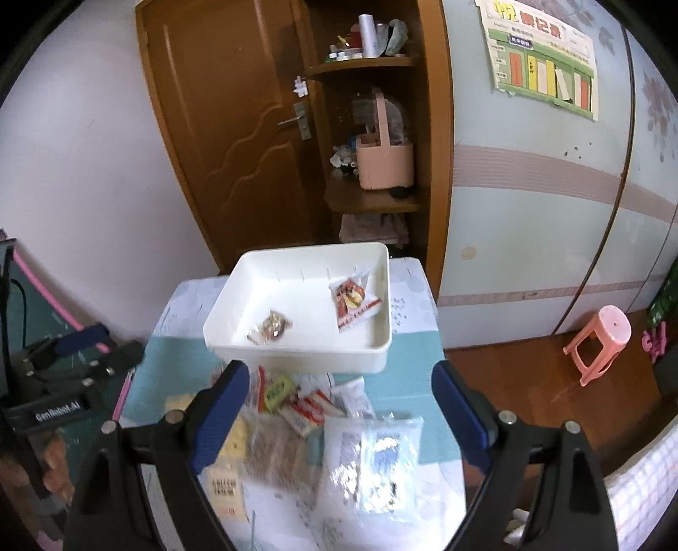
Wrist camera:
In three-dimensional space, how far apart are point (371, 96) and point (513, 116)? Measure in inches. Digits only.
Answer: 15.5
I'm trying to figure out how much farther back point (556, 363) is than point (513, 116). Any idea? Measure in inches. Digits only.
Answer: 19.8
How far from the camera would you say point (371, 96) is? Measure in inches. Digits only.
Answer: 22.9
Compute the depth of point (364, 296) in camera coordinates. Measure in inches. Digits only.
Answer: 17.3
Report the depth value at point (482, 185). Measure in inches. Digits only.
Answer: 22.1
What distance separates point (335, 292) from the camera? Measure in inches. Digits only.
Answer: 19.2
